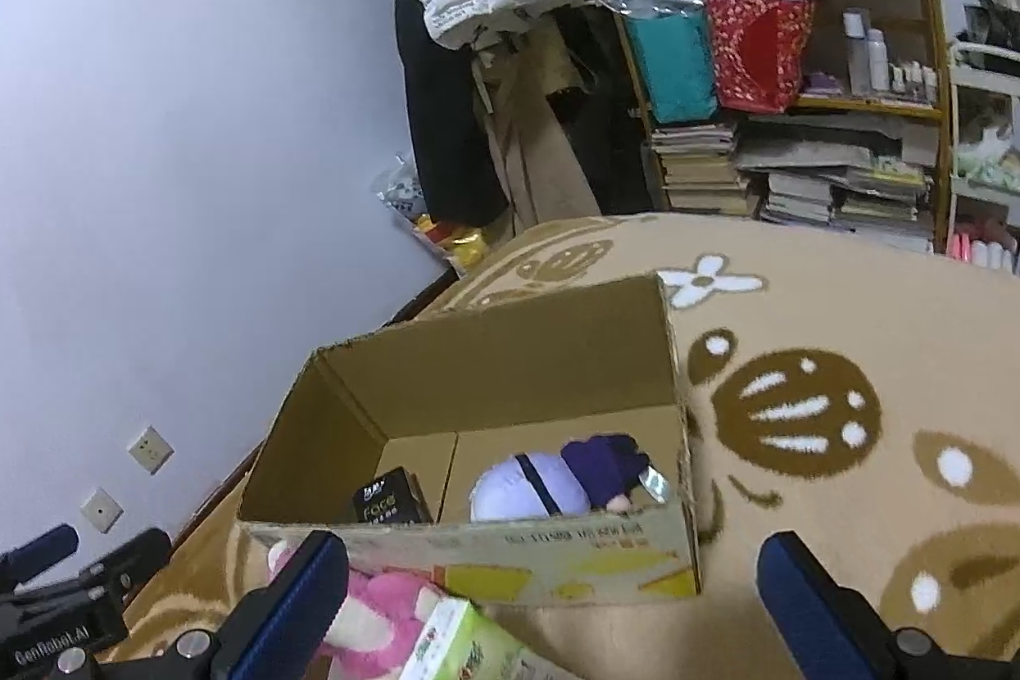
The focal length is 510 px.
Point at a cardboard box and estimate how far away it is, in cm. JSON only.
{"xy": [442, 397], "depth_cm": 35.0}
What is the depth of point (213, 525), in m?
0.408
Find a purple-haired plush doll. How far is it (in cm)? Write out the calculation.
Position in the image: (597, 471)
Opposite edges: (477, 482), (644, 471)
Apparent size = sqrt((644 - 477)**2 + (482 - 471)**2) = 167 px
True size ~ 9.5 cm
Distance = focal length * true size / apparent size = 510 * 9.5 / 167 = 29.0 cm
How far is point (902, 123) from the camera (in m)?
0.735
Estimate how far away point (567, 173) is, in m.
1.095
